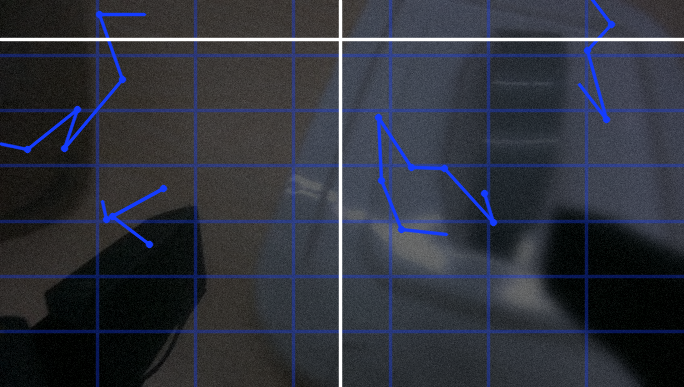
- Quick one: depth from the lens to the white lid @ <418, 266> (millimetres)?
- 130 mm.
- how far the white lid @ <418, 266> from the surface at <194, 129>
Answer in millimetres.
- 121 mm.
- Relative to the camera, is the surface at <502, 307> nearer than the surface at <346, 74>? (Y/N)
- Y.
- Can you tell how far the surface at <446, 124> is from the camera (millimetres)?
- 165 mm.
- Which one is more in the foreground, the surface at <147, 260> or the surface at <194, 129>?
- The surface at <147, 260>.
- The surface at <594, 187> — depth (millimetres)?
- 157 mm.
